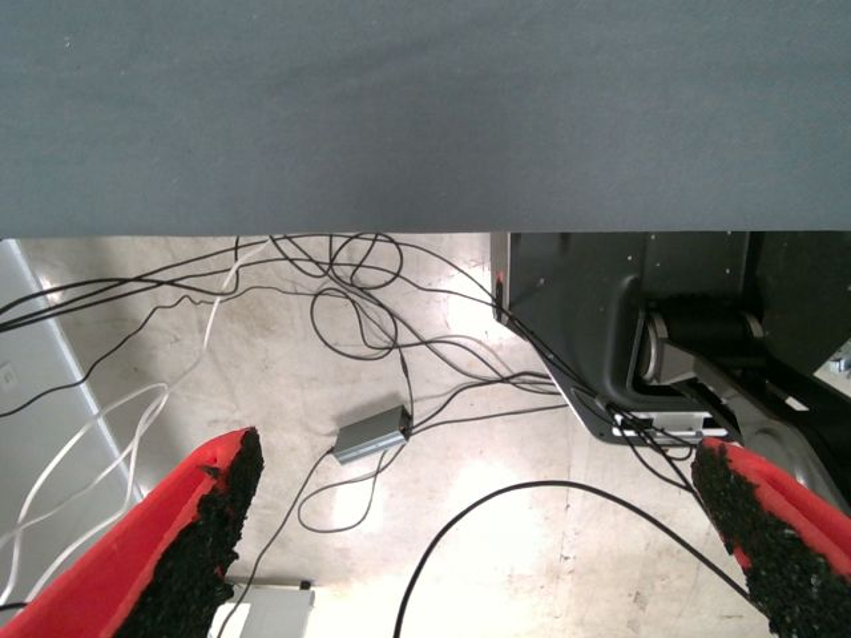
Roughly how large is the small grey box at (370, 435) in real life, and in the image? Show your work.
Real size ≈ 22.8 cm
Opposite edges: (334, 449), (410, 421)
Size in the image = √((410 - 334)² + (449 - 421)²) = 81 px
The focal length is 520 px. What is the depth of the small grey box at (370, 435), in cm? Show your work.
Distance = focal length · real size / size in the image = 520 · 22.8 / 81 = 146.4 cm
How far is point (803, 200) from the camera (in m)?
0.19
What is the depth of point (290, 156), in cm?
19.0
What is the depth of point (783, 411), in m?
0.54
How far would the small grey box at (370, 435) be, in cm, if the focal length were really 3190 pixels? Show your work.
Distance = focal length · real size / size in the image = 3190 · 22.8 / 81 = 897.9 cm
